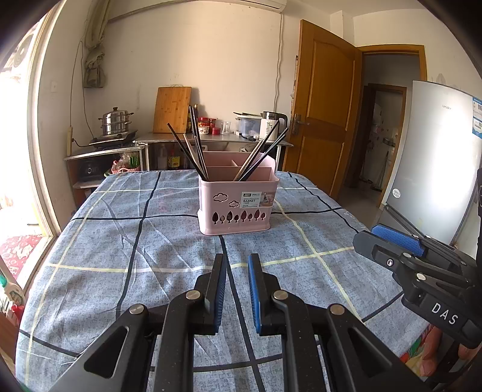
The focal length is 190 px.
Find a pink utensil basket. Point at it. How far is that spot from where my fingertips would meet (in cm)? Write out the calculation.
Where the fingertips would meet: pixel (238, 259), depth ≈ 13.1 cm
Pink utensil basket: pixel (231, 207), depth ≈ 34.4 cm
Forward = object depth − fingertip depth = 34.4 − 13.1 = 21.3 cm
Right of the fingertips ≈ -1.3 cm
Down from the fingertips ≈ -4.1 cm
Total distance = √(forward² + right² + down²) = √(21.3² + (-1.3)² + (-4.1)²) = 21.7 cm
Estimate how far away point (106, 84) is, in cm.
107.9
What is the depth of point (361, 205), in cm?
234.3
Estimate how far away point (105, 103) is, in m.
1.175
